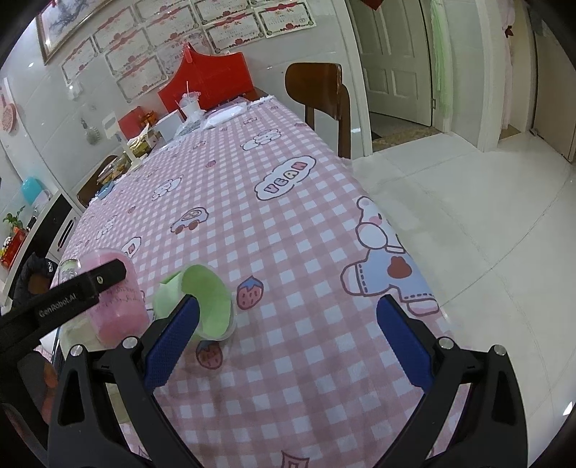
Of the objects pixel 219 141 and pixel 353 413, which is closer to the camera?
pixel 353 413

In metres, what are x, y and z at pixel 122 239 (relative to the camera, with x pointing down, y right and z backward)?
(0.010, -0.309, -0.337)

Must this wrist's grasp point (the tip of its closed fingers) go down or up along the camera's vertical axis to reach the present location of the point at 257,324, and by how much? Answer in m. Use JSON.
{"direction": "down", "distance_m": 0.037}

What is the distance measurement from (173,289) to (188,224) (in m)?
0.162

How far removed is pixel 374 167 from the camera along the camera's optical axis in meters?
1.389

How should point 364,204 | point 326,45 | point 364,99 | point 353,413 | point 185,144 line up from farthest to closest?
point 364,99, point 326,45, point 185,144, point 364,204, point 353,413

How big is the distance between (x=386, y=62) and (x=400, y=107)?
47.1cm

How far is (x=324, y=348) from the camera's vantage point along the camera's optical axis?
0.144 metres

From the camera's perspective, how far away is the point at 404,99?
5.133 feet

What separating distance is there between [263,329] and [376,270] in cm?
10.3

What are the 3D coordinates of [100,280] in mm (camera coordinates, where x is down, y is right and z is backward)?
(33, -133, -116)

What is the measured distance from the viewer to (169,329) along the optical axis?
79 millimetres

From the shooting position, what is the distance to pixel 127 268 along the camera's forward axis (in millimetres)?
157

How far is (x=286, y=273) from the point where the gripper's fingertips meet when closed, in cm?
6.6

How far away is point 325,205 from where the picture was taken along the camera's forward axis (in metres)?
0.234

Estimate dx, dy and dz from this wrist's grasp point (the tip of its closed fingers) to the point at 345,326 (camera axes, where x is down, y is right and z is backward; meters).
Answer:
(0.031, 0.042, -0.021)

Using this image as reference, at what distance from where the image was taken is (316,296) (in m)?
0.173

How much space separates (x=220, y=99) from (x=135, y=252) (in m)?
0.831

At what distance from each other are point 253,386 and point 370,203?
200 mm

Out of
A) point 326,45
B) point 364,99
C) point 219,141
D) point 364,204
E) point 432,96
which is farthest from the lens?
point 432,96

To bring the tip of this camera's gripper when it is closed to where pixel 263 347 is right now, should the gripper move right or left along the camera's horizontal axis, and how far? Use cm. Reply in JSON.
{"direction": "left", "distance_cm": 1.9}

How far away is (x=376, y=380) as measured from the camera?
0.117 meters

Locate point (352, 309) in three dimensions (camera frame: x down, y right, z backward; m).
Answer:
(0.056, 0.050, -0.157)

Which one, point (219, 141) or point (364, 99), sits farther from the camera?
point (364, 99)

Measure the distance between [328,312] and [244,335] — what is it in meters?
0.071

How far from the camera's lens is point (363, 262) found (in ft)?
0.587

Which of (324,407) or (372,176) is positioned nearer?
(324,407)
